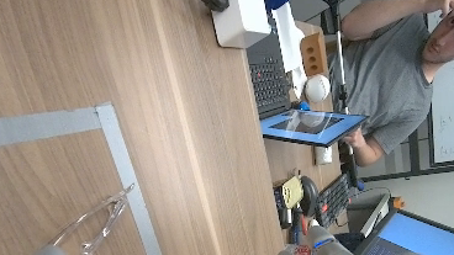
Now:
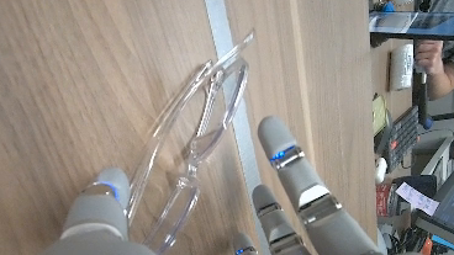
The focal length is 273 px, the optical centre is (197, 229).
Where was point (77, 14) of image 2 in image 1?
[13, 180]
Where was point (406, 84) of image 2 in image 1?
[327, 160]
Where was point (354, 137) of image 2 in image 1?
[257, 219]
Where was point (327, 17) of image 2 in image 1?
[220, 140]
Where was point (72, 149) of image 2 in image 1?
out of view
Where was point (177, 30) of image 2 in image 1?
[88, 174]
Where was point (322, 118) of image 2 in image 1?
[222, 209]
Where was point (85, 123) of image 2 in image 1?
[15, 244]
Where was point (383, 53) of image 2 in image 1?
hidden
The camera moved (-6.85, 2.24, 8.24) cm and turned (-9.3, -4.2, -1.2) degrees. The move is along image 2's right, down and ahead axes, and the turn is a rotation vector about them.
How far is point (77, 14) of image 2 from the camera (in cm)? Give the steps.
Match in image 1: (13, 180)
Lens distortion: small, but non-square pixels can throw off triangulation
Estimated depth ≈ 13.1 cm
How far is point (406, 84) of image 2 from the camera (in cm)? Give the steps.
Match in image 1: (327, 160)
Lens distortion: small, but non-square pixels can throw off triangulation
Estimated depth ≈ 74.6 cm
